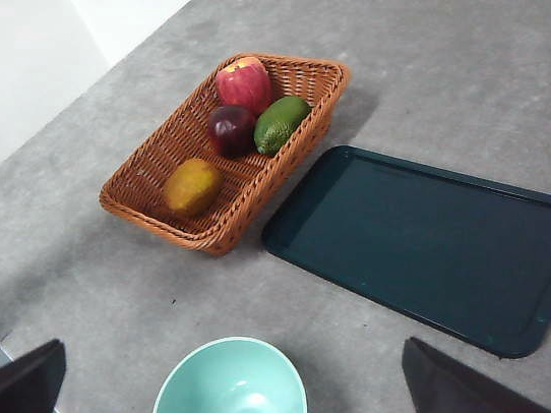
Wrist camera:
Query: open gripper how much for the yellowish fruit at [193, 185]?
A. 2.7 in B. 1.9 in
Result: A.
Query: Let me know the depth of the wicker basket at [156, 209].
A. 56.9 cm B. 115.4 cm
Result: A.
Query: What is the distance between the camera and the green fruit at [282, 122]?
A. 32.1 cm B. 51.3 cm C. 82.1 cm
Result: B.
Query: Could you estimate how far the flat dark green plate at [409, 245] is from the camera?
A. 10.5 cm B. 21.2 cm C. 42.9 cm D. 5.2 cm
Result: C.
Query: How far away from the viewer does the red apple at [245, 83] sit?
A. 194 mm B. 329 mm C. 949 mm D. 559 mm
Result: D.
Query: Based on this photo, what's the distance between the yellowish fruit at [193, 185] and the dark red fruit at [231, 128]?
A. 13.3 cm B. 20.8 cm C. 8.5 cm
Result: C.
